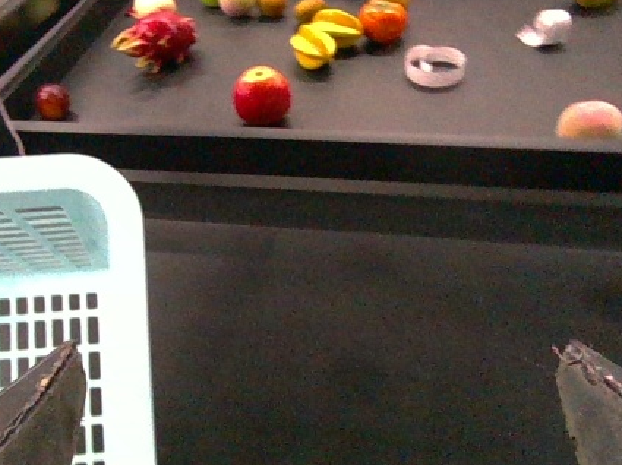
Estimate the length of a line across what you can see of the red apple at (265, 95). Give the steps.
Actual size ≈ 9.1 cm
Edges: (233, 95), (290, 95)
Size in pixels = 290 − 233 = 57 px
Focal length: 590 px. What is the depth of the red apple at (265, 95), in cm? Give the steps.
Depth = focal length × actual size ÷ size in pixels = 590 × 9.1 ÷ 57 = 94.2 cm
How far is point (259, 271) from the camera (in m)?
0.722
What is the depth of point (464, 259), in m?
0.697
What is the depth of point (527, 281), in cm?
66.4
